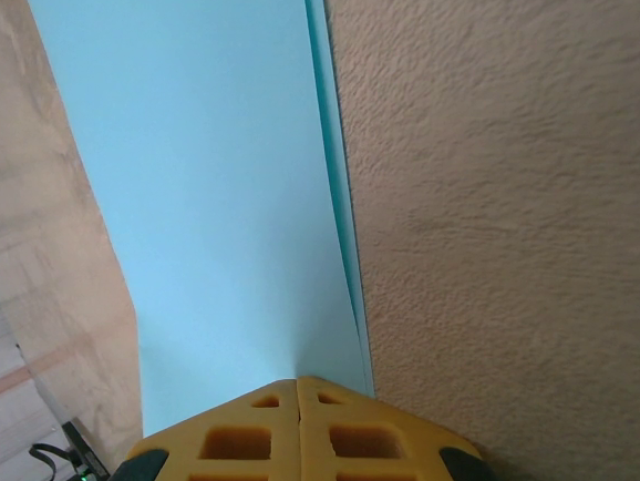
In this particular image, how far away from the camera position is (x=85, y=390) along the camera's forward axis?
0.311 meters

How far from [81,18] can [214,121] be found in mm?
47

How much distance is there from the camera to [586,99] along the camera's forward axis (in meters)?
0.037

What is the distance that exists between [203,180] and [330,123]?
0.117 feet

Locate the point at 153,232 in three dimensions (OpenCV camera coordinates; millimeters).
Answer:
(-42, -2, 109)

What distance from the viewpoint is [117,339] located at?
0.183 meters

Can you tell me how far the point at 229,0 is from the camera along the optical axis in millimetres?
60

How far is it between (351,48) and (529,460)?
0.056 m

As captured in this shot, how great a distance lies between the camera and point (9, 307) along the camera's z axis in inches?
18.86

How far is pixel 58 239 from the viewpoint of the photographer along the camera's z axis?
0.187 m

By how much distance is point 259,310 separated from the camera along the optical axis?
87 mm

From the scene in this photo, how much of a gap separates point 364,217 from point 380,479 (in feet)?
0.116

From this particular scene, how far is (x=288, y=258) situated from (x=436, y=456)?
37 millimetres

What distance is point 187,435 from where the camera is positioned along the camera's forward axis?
2.63 inches

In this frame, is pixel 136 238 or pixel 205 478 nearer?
pixel 205 478

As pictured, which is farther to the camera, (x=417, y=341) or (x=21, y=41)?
(x=21, y=41)

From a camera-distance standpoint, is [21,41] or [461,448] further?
[21,41]

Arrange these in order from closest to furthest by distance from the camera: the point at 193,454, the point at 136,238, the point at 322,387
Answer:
the point at 193,454 < the point at 322,387 < the point at 136,238

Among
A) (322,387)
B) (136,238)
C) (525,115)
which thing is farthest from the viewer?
(136,238)

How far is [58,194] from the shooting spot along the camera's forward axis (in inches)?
6.26

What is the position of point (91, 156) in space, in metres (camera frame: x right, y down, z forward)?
(-0.064, -0.023, 0.119)

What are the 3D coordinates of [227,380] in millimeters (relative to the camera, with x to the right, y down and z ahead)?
(-24, 36, 113)

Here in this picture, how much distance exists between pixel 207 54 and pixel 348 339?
51mm
